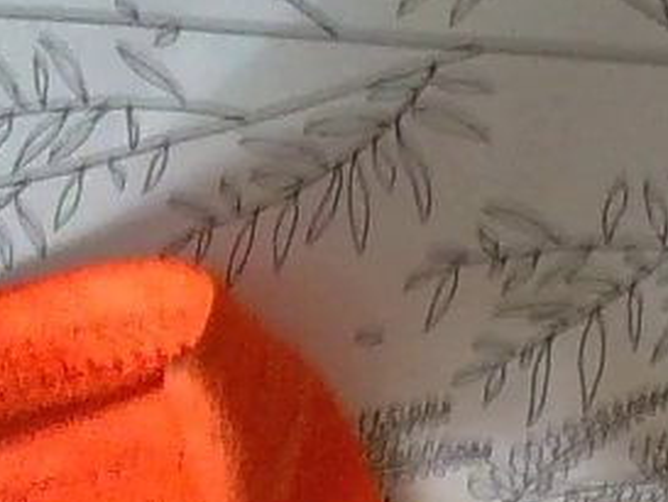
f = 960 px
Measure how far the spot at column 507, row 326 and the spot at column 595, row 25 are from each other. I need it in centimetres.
~3.4 cm.
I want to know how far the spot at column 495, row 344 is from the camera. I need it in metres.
~0.106 m.
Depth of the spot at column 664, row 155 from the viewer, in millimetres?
~99 mm.
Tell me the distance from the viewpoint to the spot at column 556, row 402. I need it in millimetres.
~106 mm.
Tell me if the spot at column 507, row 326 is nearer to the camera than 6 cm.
No.
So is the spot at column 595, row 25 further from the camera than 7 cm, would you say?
Yes.
